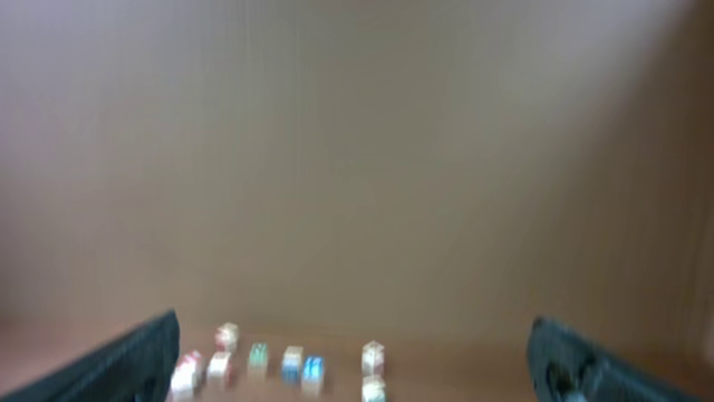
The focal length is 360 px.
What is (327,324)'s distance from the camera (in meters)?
0.772

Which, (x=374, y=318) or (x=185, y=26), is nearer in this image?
(x=185, y=26)

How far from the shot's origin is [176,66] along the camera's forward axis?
26.58 inches

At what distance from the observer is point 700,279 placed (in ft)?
2.112

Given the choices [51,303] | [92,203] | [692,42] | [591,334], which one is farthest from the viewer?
[51,303]

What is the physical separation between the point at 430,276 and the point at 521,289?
176 mm

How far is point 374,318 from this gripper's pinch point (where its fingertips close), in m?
0.691

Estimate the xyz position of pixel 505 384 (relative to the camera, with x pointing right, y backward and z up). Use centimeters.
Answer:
(25.0, -58.9, -30.3)

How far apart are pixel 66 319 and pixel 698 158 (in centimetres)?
130.0

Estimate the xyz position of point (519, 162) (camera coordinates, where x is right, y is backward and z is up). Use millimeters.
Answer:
(296, -644, 67)

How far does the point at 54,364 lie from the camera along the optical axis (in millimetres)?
664

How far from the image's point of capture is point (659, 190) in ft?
2.040

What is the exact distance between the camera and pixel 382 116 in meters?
0.656

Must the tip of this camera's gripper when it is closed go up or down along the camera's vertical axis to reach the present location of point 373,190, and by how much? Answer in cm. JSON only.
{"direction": "up", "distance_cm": 5.3}

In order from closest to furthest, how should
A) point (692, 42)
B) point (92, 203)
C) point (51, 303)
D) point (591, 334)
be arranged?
point (692, 42), point (591, 334), point (92, 203), point (51, 303)

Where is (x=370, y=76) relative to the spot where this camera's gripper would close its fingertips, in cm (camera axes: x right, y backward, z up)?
(3.1, -54.5, 25.3)

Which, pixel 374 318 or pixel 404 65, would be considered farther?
pixel 374 318

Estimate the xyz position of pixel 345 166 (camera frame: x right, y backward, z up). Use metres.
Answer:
(-0.016, -0.690, 0.063)

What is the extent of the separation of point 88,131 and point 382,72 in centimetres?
60.1

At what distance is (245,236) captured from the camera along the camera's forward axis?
750 mm

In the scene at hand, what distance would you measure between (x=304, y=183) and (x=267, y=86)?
19.3 cm

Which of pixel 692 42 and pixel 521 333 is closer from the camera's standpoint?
pixel 692 42

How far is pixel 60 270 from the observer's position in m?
0.816

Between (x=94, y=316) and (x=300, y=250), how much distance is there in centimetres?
52.7

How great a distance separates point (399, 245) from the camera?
711mm

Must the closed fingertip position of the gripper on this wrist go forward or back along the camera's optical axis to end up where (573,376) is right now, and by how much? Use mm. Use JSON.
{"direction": "back", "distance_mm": 20}

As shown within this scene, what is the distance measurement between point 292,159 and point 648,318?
0.736m
